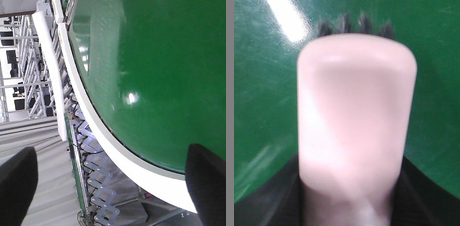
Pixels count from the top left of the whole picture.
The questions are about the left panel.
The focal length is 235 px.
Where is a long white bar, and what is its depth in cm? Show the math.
Position in the image: (54, 79)
Endpoints: (38, 11), (66, 135)
Size in pixels = √((66 − 38)² + (135 − 11)²) = 127 px
True size ≈ 91.6 cm
Depth = focal length × true size ÷ size in pixels = 235 × 91.6 ÷ 127 = 169.5 cm
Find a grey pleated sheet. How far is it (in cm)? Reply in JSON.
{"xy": [19, 134], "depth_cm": 208.6}
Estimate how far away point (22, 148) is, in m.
2.014
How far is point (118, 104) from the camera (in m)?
0.780
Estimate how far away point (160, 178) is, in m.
0.562
